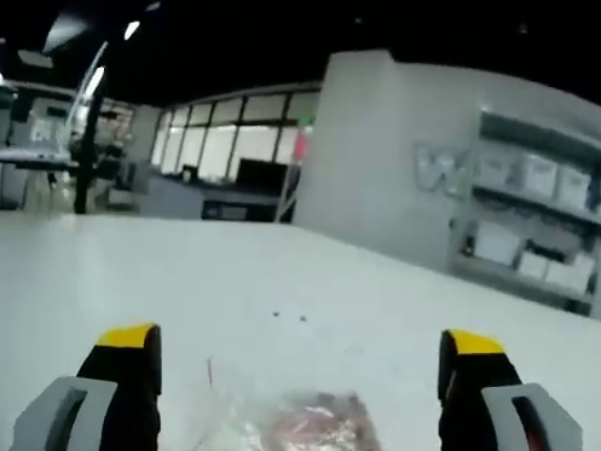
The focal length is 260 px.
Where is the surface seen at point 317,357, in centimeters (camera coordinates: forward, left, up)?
(23.3, -1.7, -13.2)

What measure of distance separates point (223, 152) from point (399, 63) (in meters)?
3.33

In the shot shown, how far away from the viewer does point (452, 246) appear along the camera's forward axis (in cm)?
195.7

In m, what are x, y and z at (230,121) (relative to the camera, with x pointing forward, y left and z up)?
(4.305, 1.285, 1.904)

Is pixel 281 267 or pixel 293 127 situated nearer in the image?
pixel 281 267

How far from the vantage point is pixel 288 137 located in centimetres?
372.2

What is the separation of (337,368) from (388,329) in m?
0.13

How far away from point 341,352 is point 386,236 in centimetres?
217.7

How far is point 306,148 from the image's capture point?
9.001ft

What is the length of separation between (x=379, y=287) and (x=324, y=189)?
224.4cm

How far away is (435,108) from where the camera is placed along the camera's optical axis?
212.7 centimetres

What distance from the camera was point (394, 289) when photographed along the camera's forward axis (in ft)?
1.64

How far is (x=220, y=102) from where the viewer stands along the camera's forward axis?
445.7cm

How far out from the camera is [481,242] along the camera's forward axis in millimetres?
1660

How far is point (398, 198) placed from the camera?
222.4 centimetres

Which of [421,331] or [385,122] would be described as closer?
[421,331]

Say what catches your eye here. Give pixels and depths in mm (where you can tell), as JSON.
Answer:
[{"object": "white table", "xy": [254, 289], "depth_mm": 363}, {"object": "clear resealable bag", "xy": [308, 433]}]

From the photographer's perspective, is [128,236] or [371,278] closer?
[128,236]
